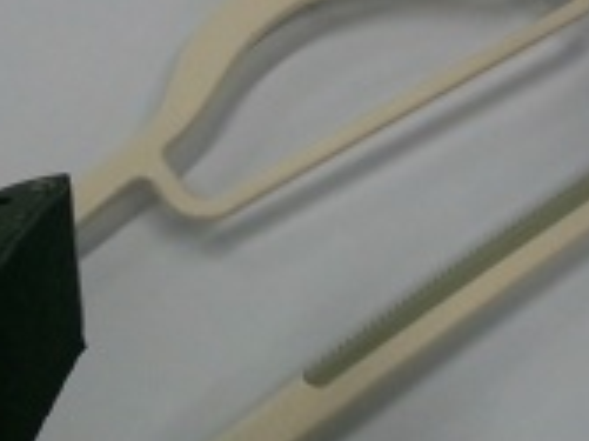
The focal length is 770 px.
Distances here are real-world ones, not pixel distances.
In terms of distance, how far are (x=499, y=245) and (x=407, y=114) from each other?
0.050 metres

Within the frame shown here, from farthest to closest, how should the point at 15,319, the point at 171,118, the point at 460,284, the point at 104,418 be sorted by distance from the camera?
the point at 171,118 > the point at 460,284 > the point at 104,418 > the point at 15,319

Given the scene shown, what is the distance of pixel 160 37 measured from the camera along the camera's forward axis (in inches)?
9.42

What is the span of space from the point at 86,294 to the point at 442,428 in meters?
0.089

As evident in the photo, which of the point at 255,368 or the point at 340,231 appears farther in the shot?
the point at 340,231

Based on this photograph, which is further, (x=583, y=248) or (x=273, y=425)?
(x=583, y=248)

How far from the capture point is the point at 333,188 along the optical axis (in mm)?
211

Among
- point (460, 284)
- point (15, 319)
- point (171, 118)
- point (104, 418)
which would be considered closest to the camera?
point (15, 319)

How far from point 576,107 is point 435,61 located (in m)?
0.046

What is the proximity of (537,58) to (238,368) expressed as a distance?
5.65 inches

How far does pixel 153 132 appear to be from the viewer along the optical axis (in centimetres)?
21.4

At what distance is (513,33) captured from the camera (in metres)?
0.250

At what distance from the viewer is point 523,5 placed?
0.260m

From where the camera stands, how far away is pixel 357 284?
19.4cm

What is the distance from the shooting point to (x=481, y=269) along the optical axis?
0.653 ft

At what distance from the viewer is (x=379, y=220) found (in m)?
0.206

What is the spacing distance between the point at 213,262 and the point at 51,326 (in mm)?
105

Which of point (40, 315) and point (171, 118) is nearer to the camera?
point (40, 315)

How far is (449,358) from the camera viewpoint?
7.30 inches

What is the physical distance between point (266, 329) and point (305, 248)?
25 millimetres

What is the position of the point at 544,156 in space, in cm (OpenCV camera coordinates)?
(7.3, -1.9, 22.3)

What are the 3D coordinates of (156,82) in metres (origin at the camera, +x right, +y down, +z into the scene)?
(-0.041, -0.041, 0.227)

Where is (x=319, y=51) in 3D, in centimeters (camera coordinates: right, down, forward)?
(0.8, -5.4, 24.1)
